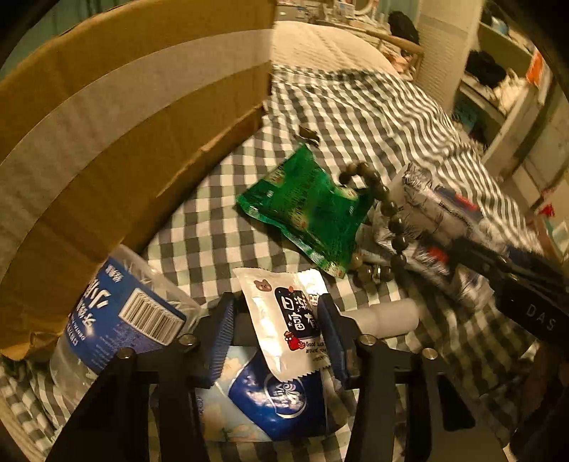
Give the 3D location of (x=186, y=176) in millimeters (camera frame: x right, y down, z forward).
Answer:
(-58, -43, 129)

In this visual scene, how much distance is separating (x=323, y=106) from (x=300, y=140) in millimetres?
79

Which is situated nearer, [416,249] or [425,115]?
[416,249]

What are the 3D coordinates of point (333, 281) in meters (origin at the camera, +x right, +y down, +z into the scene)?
(0.037, 0.025, 0.138)

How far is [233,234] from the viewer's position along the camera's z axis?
0.14 metres

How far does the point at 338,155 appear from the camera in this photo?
0.637ft

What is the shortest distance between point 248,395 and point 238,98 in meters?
0.18

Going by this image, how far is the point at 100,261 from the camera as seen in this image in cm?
8.7

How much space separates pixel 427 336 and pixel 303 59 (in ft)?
1.32

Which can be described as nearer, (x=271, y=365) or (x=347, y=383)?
(x=347, y=383)

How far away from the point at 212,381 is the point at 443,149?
29.7 centimetres

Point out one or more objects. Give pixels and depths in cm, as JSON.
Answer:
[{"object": "white snack sachet", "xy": [284, 320], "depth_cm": 9.9}]

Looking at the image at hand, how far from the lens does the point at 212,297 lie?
132 mm

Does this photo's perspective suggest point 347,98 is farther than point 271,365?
Yes

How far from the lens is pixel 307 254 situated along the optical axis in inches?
5.58

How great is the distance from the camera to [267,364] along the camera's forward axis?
0.286 feet

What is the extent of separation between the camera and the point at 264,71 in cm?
13.1

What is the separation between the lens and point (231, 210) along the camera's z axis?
150 mm
